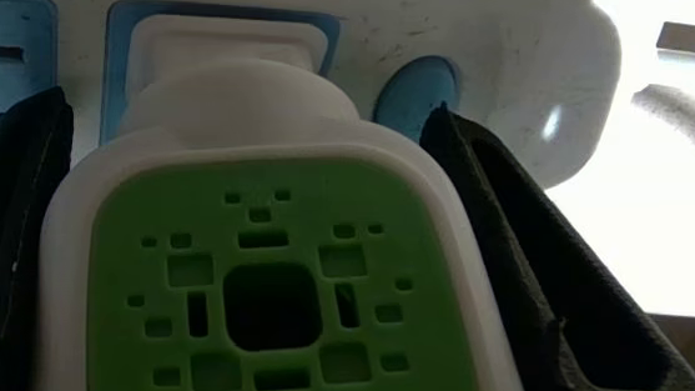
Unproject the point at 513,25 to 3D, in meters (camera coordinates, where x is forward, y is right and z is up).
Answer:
(0.133, 0.025, 0.027)

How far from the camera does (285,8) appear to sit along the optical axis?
0.12m

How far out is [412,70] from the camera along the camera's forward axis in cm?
13.5

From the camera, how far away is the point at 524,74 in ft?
0.46

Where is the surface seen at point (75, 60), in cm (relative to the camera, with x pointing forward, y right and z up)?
(12.3, -4.3, 2.2)

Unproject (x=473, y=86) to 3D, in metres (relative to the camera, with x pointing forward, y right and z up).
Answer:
(0.140, 0.020, 0.018)

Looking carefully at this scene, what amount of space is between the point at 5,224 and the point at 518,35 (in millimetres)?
85

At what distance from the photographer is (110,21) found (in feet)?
0.39

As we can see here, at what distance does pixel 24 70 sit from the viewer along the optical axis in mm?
123

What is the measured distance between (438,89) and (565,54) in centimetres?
2.1

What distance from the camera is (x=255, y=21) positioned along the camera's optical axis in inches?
4.81

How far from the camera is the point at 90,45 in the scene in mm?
121

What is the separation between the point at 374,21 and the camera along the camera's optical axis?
0.13 meters

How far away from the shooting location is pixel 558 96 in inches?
5.71
